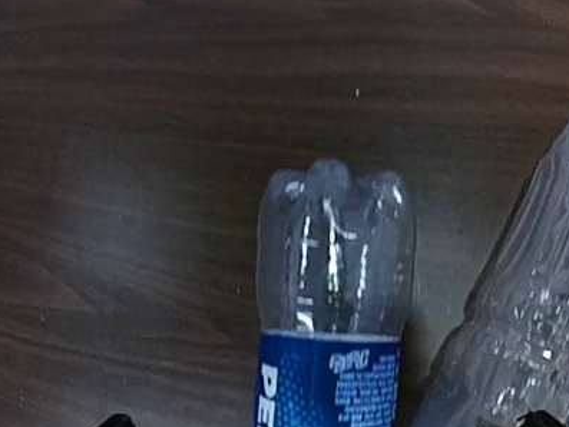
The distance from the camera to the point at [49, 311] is 0.259 metres.
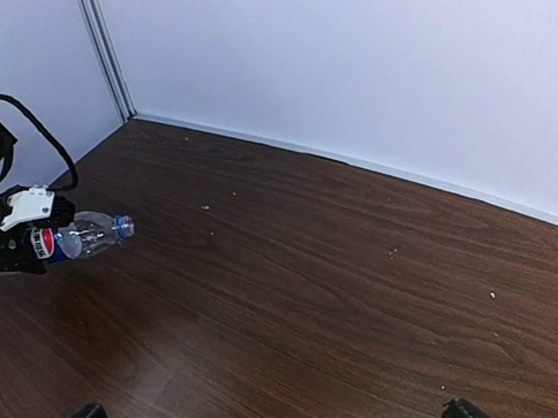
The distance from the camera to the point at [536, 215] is 0.489 metres.
